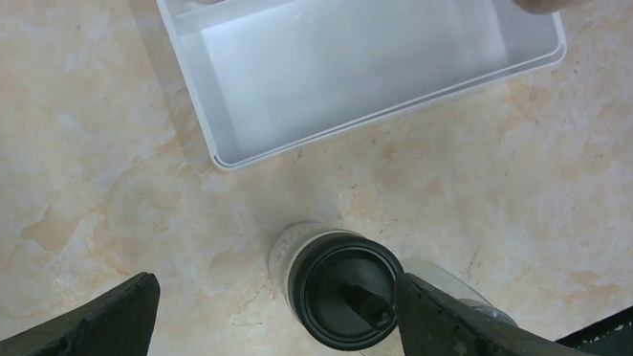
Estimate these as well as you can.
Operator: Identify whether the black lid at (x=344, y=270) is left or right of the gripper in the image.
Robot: Right
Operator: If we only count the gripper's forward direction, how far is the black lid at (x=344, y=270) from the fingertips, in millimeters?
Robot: About 42 mm
